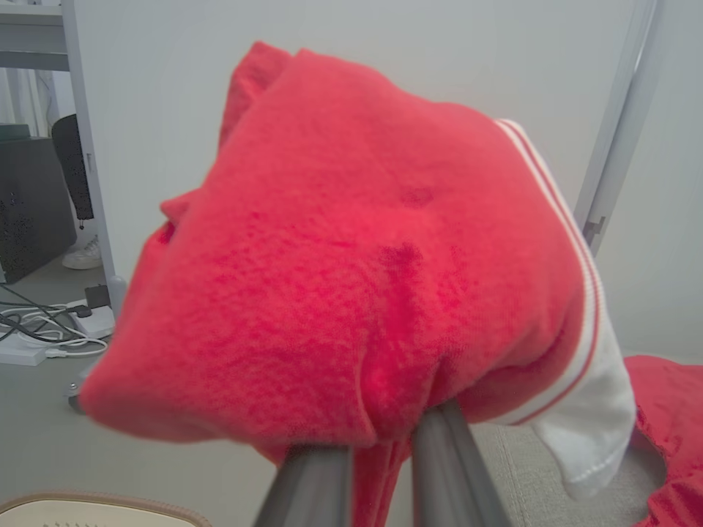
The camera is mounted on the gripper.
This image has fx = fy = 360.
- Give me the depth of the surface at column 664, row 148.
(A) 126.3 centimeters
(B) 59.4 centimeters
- B
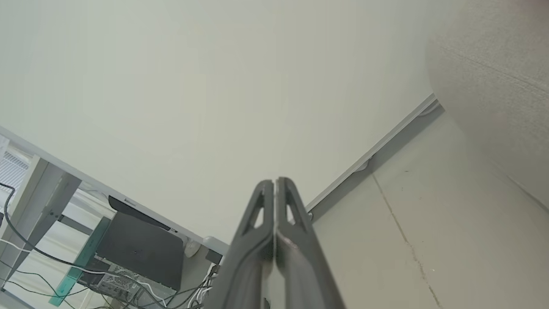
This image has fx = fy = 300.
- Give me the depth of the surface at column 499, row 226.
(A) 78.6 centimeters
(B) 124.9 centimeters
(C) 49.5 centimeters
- C
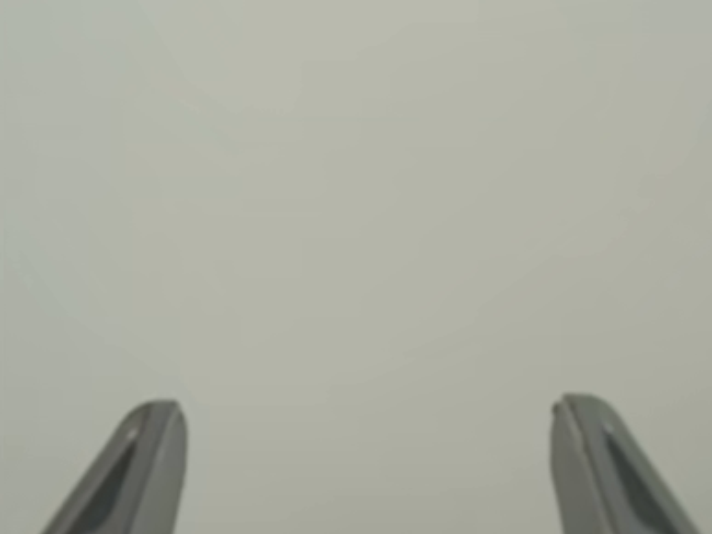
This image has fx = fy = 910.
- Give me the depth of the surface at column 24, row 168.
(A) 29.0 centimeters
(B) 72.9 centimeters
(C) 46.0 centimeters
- B
